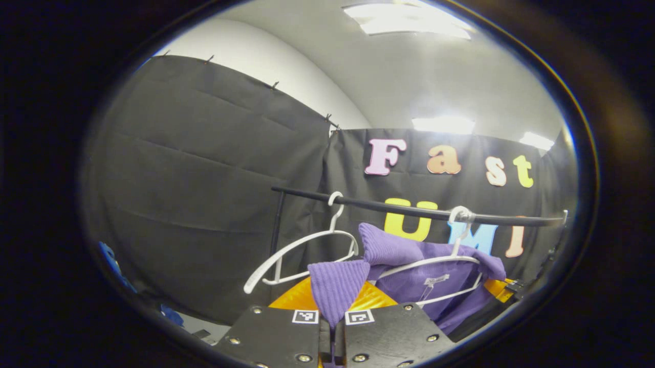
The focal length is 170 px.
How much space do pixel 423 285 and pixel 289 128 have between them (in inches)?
51.39

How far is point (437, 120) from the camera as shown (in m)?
2.641

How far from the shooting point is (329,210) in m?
1.158

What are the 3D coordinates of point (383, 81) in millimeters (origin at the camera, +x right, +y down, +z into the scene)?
(955, -2057, 2117)

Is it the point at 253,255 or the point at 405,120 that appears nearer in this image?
the point at 253,255

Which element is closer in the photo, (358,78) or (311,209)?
(311,209)

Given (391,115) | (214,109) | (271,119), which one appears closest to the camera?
(214,109)

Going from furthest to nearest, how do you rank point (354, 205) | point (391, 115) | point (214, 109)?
point (391, 115) > point (214, 109) > point (354, 205)

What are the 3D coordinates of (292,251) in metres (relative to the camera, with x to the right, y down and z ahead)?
(-0.234, 0.504, 1.017)

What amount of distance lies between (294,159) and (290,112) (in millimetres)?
461

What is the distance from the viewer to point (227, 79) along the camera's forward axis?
72.6 cm

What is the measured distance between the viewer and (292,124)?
1.207 meters

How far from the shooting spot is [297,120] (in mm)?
1245

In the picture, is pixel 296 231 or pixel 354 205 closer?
pixel 354 205

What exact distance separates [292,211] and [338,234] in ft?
1.197

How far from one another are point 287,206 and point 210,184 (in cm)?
55.0

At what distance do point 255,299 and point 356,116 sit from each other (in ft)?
11.611

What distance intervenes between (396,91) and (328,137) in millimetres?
2061

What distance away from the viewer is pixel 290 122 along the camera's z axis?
118.9cm

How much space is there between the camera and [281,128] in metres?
1.122

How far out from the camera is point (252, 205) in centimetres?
91.8

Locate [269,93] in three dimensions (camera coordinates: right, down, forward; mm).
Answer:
(-449, -832, 1026)

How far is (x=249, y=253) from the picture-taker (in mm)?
858
